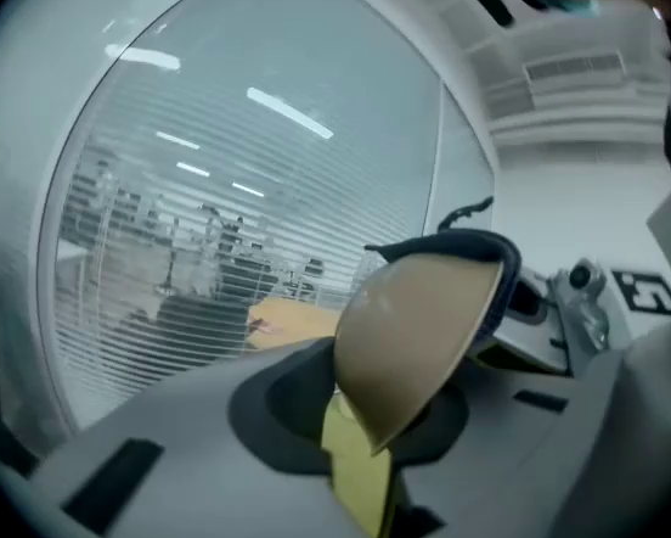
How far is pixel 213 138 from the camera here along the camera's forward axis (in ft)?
0.95

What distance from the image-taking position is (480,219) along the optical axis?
43.11 inches

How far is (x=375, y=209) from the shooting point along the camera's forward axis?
54.8cm

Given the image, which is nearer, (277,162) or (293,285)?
(277,162)

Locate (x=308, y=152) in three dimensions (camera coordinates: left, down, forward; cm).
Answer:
(7.1, -28.9, 40.4)

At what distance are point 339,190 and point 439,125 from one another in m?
0.73

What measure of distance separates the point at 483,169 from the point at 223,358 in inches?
72.55

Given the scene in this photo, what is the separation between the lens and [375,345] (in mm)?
91

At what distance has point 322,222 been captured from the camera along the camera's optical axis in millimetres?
465

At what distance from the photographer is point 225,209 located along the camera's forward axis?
34.3 cm

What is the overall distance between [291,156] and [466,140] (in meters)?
1.19

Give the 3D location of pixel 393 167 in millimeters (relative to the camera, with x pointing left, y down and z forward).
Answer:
(-199, -349, 557)

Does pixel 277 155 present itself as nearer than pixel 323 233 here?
Yes

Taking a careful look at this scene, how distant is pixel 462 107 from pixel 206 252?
1581 mm

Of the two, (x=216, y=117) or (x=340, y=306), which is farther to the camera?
(x=340, y=306)

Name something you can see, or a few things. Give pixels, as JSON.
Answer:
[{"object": "cloth", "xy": [488, 246]}, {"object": "tan bowl", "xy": [422, 330]}]

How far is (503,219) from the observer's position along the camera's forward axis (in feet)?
4.13

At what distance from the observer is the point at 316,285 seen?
0.50m
